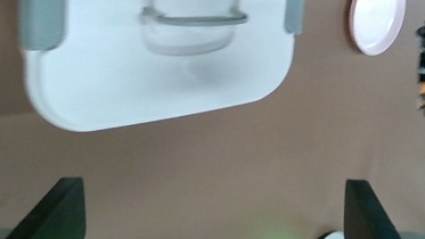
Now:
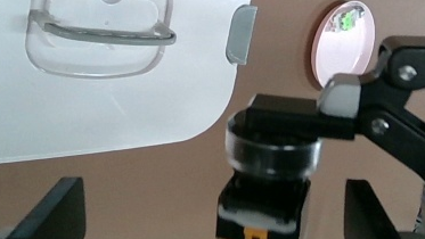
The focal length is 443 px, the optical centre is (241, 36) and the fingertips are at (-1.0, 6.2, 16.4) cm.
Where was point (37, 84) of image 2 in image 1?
[151, 63]
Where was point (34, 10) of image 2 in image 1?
[146, 7]
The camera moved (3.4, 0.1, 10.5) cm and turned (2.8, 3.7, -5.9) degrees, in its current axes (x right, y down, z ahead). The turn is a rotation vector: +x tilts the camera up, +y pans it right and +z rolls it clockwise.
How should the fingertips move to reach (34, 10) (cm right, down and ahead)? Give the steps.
Same point in image 1: (146, 7)
Lens distortion: small
With the camera's turn undone = (146, 7) rotated by (-2.8, -3.7, 5.9) degrees = (118, 17)
Disparity in x = 118 - 34 = 84 px
Pixels from centre = 118 - 241 = -123 px
Depth = (focal length * move right - pixels from centre * move ahead) / disparity = (443 * 3.4 - (-123) * 10.5) / 84 = (1506.2 - (-1291.5)) / 84 = 2797.7 / 84 = 33.3 cm
Right of the camera = (x - centre x) * depth / focal length = (34 - 241) * 33.3 / 443 = -15.6 cm
Down from the camera = (y - centre y) * depth / focal length = (10 - 36) * 33.3 / 443 = -2.0 cm
Offset = (right, down, depth) - fingertips = (-15.6, -2.0, 33.3) - (-1.0, 6.2, 16.4) = (-14.6, -8.2, 16.9) cm
Would closing now pinch that exact spot? no
